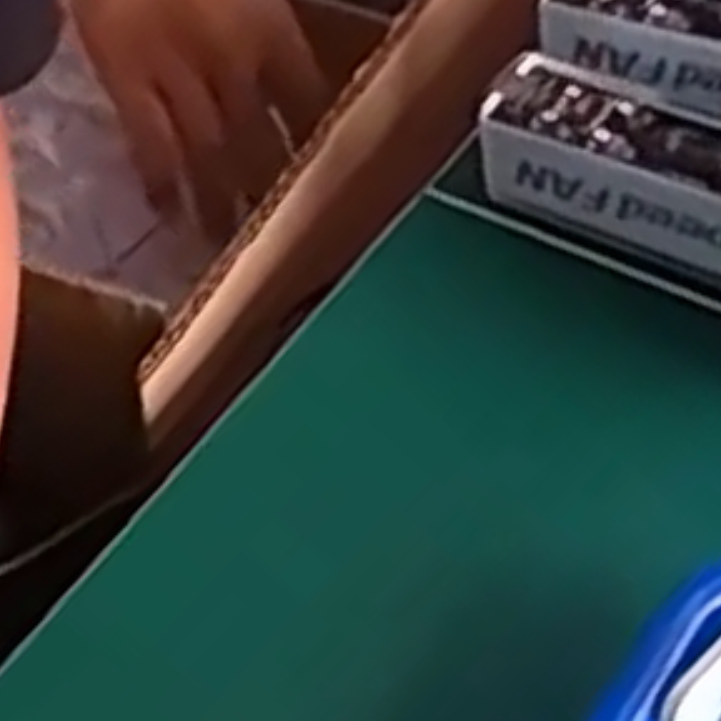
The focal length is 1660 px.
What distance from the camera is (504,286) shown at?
1.569ft

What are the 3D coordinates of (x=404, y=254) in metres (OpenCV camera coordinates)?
(0.013, -0.030, 0.487)

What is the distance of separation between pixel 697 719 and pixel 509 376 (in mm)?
143

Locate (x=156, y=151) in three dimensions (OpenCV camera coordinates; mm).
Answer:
(-90, -91, 743)

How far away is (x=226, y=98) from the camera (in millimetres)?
749

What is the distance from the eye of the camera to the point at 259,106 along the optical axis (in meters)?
0.752

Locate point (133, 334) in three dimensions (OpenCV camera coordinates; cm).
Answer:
(-6.3, -0.7, 46.7)

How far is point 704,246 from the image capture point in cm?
43.3

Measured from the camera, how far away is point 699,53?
466 millimetres

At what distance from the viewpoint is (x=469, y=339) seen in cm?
47.4

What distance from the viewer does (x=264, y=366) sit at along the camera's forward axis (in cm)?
47.9

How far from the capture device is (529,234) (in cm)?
47.2

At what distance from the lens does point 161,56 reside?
73.5cm

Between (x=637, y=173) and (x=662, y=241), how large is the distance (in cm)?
2.0

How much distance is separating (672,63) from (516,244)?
6.5cm
